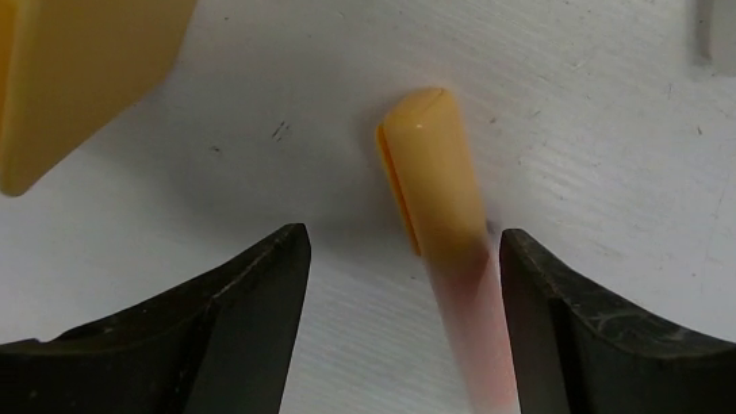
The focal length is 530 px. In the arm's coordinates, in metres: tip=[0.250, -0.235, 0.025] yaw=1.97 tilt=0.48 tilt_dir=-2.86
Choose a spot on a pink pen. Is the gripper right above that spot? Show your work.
Pink pen: at (451, 237)
Spot straight below the gripper: (400, 228)
Error right in the picture ≈ 0.014 m
Error up in the picture ≈ 0.002 m
Picture right, in the arm's axes = (cos(yaw), sin(yaw)) = (cos(1.97), sin(1.97)) = (-0.389, 0.921)
Picture up, in the arm's axes = (-sin(yaw), cos(yaw)) = (-0.921, -0.389)
Move = error right * picture right + error up * picture up = 0.014 * (-0.389, 0.921) + 0.002 * (-0.921, -0.389) = (-0.007, 0.012) m
New position = tip + move = (0.250, -0.235) + (-0.007, 0.012) = (0.243, -0.223) m
Distance to move = sqrt((-0.007)^2 + 0.012^2) = 0.014 m
Lined up (within 0.02 m)? 0.014 < 0.02, so yes
